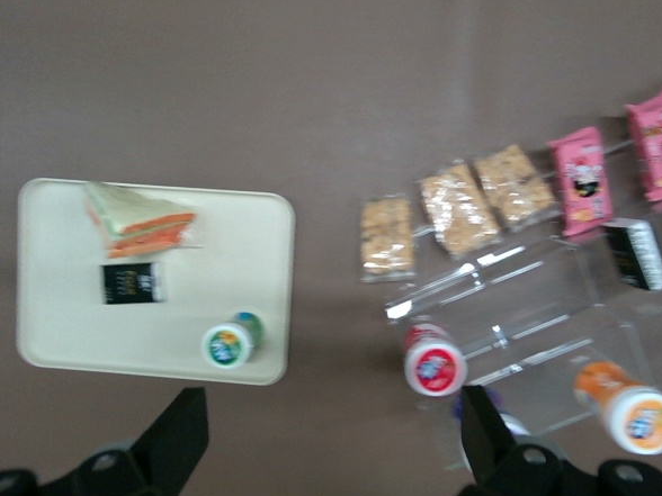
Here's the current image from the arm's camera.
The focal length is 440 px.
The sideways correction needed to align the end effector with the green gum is 0.156 m to the left.
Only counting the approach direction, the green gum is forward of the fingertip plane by 0.354 m.
